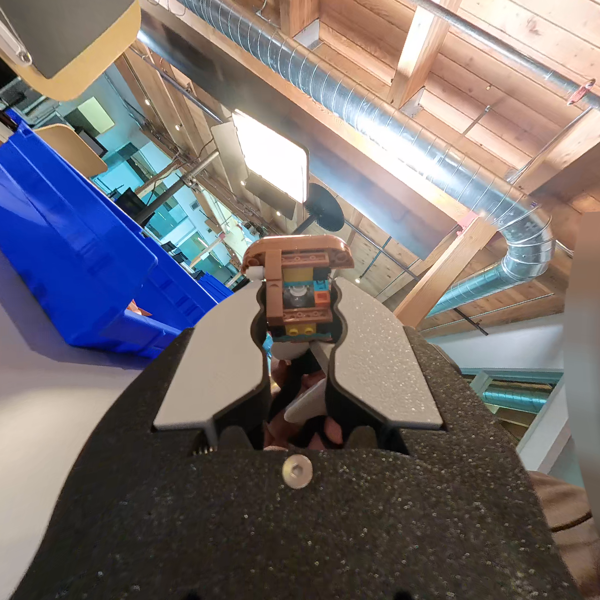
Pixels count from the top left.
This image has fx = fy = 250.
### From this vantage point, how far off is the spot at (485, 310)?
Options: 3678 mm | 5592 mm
3678 mm

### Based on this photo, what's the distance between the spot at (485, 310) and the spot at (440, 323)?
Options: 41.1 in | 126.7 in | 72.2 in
41.1 in

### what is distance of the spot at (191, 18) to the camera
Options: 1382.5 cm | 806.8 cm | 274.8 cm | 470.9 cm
274.8 cm

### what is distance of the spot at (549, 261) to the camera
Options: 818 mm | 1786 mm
1786 mm

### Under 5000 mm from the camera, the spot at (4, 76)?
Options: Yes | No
Yes

